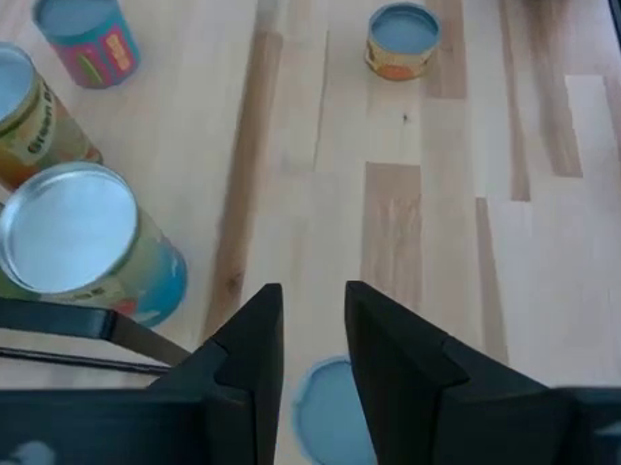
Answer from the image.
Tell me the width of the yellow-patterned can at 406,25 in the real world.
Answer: 6.1 cm.
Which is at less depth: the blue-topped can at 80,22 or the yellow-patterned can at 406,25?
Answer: The blue-topped can.
